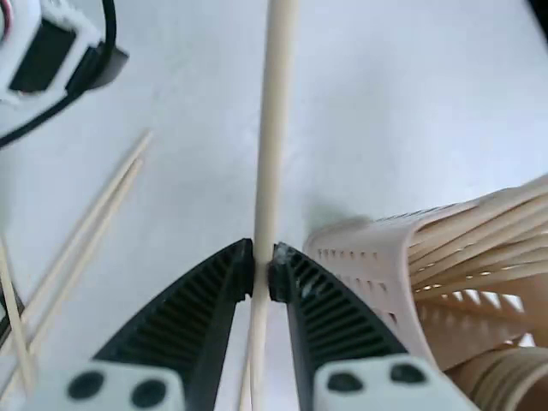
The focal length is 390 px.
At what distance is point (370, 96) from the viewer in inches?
14.57

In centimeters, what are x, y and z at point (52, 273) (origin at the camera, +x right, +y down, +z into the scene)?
(-15.5, 5.3, 27.9)

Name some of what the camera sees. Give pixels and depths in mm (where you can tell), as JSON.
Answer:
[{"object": "cream perforated plastic basket", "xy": [377, 257], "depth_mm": 190}, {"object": "single pale wooden chopstick", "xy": [271, 128]}]

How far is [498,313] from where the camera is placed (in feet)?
0.759

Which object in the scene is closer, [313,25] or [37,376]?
[37,376]

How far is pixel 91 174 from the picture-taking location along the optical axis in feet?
0.979

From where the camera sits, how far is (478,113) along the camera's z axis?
1.296ft

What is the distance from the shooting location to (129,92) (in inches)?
12.43

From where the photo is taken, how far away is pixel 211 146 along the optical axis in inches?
12.81

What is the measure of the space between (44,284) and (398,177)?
30.3 centimetres

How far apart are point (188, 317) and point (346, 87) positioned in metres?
0.314

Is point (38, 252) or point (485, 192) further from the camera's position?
point (485, 192)

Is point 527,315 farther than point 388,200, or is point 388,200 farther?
point 388,200

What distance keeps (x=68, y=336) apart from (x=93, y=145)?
0.142 meters

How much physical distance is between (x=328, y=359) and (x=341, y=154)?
0.285 metres

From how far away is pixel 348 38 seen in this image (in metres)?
0.376

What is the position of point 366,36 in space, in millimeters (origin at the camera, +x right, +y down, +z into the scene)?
(95, -159, 382)

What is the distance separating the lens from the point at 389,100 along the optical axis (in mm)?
375
